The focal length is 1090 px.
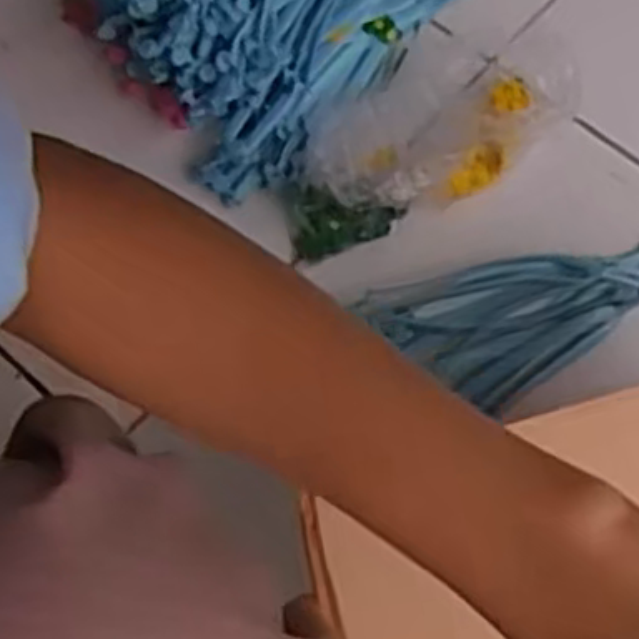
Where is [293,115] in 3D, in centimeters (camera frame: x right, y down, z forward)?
(-1.7, -13.9, 74.1)

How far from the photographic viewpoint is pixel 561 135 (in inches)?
29.46

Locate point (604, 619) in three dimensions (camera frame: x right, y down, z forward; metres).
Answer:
(0.067, 0.070, 0.255)

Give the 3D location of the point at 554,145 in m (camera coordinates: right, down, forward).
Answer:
(0.165, -0.121, 0.752)

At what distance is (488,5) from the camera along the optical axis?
1186 millimetres

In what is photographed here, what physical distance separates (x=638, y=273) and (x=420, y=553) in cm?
48.1

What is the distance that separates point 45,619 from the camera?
27.4 centimetres

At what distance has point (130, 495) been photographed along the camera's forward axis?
299mm

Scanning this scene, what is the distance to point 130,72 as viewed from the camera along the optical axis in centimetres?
77.9

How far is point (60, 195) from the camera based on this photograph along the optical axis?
33.2cm

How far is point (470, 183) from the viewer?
2.463 ft

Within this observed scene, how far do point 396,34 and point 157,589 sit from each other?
551 millimetres

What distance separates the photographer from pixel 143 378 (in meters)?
0.311

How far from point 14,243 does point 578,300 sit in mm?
488

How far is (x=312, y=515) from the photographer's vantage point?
436 millimetres
